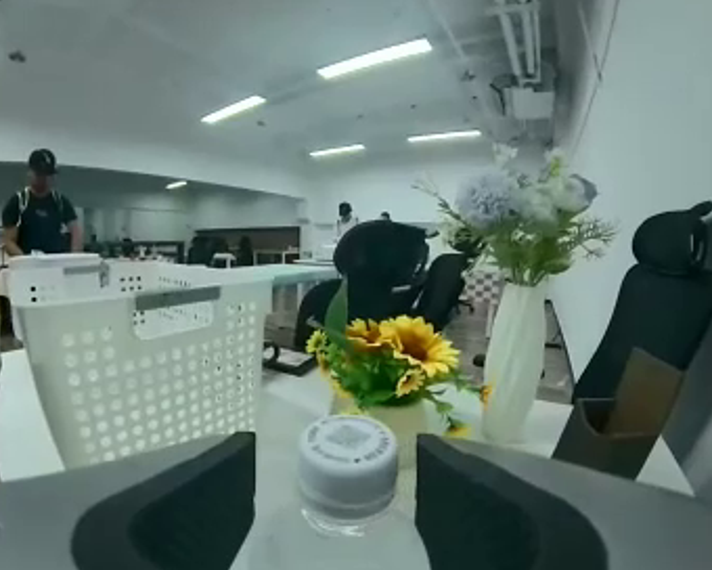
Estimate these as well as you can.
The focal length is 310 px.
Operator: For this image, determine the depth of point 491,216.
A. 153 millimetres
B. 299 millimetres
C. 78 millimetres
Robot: B
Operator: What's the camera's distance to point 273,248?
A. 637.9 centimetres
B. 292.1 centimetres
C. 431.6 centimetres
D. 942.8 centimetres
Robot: A
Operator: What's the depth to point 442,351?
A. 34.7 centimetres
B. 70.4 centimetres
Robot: A
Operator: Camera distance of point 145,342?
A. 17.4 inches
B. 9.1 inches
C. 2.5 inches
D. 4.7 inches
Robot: B
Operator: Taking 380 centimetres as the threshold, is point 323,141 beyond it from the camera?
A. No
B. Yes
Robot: B
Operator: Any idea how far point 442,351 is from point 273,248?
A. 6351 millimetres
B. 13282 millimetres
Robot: A
